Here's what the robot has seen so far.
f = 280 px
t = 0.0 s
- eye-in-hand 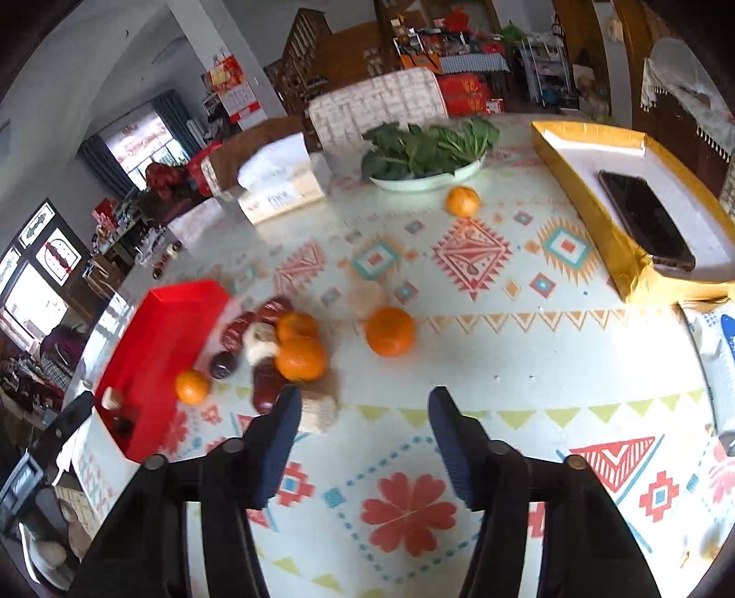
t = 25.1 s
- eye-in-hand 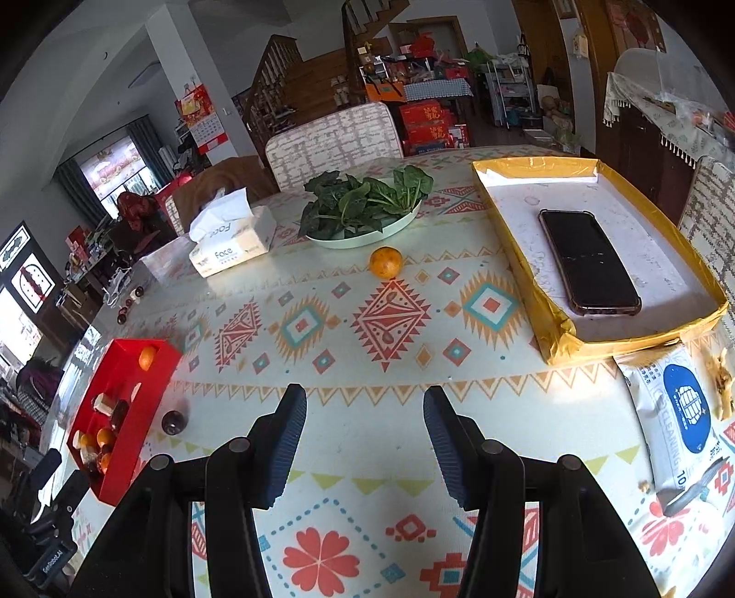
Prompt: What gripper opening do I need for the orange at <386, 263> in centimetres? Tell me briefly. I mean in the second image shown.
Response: About 3.4 centimetres.

